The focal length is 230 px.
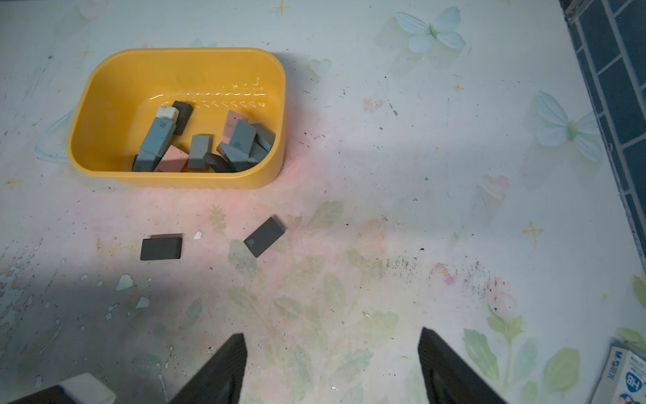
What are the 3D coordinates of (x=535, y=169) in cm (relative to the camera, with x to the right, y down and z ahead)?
(28.4, -4.0, 30.4)

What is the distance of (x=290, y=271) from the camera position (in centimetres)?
28.0

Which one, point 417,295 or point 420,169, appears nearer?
point 417,295

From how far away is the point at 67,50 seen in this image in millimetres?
408

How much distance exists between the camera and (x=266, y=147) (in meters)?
0.305

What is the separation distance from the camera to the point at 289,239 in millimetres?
292

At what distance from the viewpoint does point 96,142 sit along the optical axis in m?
0.291

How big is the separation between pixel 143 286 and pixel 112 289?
3.9cm

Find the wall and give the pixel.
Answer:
[619,69]

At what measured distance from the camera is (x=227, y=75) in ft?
1.068

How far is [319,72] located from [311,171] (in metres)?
0.157

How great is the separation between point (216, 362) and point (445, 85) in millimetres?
409

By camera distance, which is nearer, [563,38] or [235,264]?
[235,264]

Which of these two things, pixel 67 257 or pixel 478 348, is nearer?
pixel 478 348

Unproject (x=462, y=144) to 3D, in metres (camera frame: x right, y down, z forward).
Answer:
(0.194, -0.075, 0.319)

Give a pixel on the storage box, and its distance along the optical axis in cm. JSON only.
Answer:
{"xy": [113, 86], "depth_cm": 31.1}

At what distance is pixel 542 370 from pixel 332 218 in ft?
0.910

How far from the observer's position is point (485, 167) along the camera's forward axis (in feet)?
1.010

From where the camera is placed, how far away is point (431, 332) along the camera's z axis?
86 mm
